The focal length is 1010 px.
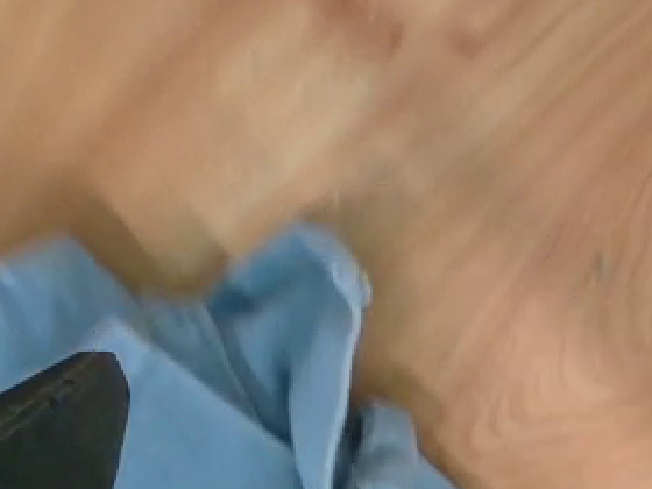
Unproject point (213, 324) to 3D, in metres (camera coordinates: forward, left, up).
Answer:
(0.288, 0.031, -0.023)

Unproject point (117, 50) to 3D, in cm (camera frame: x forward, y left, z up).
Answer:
(30.3, 6.1, 5.7)

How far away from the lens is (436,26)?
0.27 meters

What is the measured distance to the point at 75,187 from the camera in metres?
0.32

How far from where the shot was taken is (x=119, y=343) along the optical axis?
25.9 cm

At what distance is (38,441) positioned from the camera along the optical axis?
5.01 inches

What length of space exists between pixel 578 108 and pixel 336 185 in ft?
0.23

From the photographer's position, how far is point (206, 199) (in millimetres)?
304

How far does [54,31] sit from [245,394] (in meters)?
0.12

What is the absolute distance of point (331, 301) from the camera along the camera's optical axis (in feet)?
0.85

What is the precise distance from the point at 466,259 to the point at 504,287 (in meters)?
0.01

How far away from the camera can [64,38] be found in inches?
12.16

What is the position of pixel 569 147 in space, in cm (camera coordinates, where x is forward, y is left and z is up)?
(26.1, -6.4, 2.5)

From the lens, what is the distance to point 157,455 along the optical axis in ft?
0.86

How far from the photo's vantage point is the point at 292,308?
27.9 centimetres
